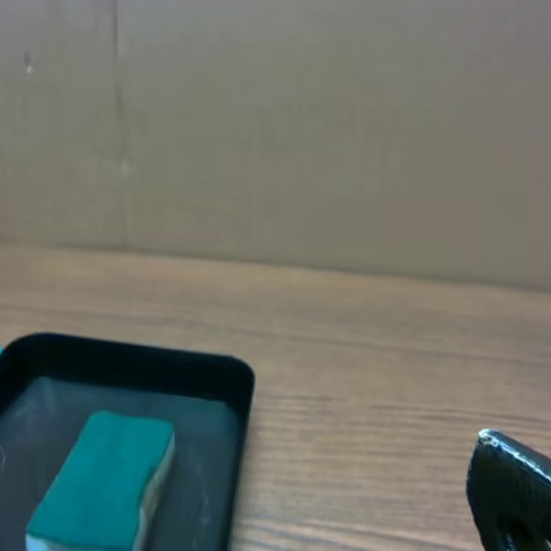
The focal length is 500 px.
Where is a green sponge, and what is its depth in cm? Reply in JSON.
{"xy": [95, 511], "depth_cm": 25.7}
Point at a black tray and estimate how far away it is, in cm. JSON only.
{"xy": [57, 377], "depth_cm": 39.6}
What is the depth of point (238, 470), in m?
0.303
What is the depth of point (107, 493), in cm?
26.8
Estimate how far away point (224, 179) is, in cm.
57.6
